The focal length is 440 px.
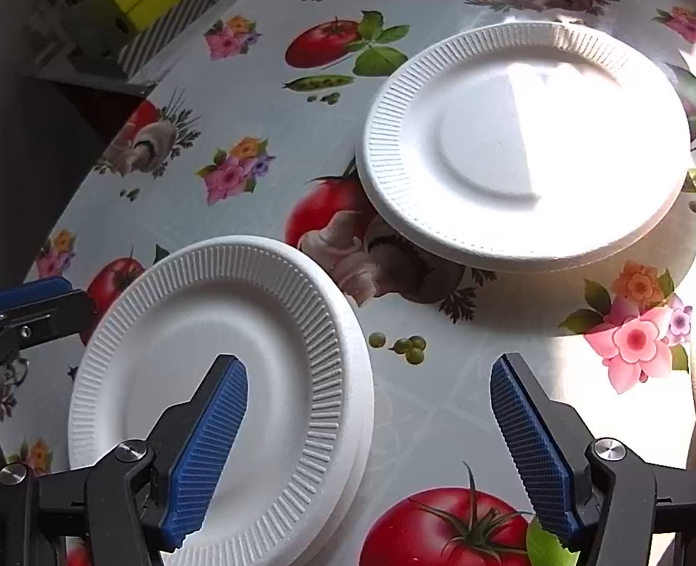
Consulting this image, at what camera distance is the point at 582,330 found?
0.160m

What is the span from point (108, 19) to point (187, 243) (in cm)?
39.3

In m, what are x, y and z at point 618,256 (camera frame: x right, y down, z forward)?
(0.119, -0.010, 0.167)

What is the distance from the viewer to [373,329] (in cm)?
19.3

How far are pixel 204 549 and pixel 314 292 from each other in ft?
0.413

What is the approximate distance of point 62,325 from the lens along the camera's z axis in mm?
164

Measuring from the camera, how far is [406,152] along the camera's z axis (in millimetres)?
222

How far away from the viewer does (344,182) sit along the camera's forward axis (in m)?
0.238

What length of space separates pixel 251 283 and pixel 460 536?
148 mm

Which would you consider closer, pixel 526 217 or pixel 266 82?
pixel 526 217

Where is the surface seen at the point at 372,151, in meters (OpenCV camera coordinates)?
(0.013, -0.069, 0.223)

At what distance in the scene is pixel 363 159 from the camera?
0.725ft

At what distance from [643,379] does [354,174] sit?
0.584ft

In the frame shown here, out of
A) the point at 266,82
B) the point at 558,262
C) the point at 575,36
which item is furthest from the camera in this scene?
the point at 266,82

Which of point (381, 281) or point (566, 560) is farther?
point (381, 281)

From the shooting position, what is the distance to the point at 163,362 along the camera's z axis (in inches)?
8.64

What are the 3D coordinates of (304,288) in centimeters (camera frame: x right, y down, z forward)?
(-1.9, 0.3, 19.4)

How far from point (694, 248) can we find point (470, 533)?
15.6 cm

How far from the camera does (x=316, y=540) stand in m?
0.145

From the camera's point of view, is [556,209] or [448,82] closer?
[556,209]

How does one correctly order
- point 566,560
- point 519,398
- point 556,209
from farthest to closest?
point 556,209, point 566,560, point 519,398

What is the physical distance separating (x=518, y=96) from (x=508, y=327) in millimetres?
133

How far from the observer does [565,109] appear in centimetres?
20.2
